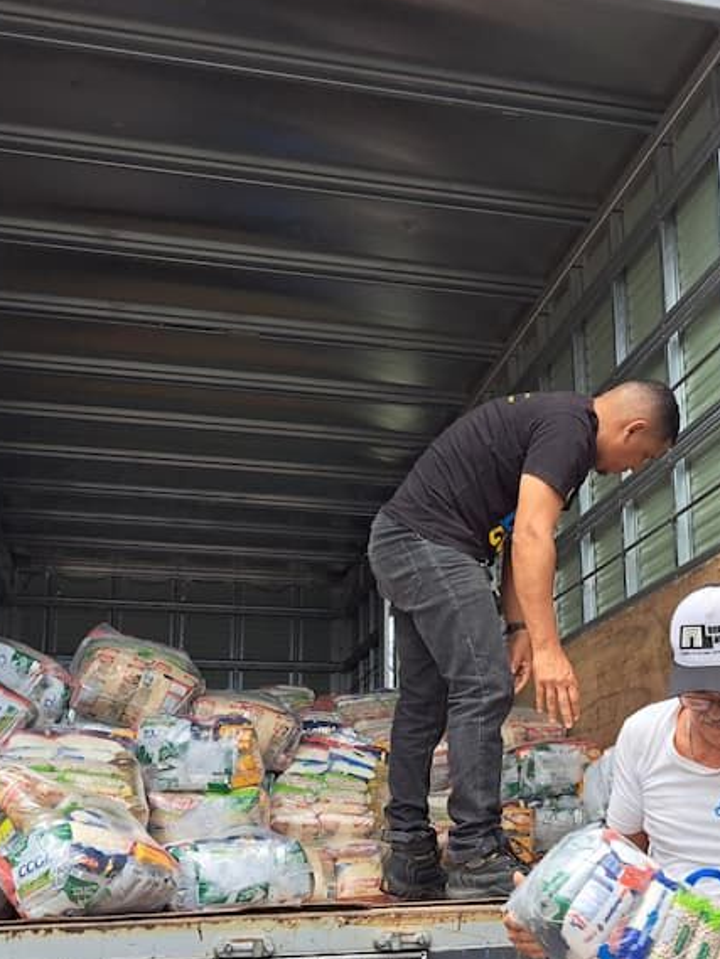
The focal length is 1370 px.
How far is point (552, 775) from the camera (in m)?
4.461
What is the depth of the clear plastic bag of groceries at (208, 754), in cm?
393.6
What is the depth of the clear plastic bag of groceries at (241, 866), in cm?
325.4
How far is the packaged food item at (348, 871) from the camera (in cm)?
364.6
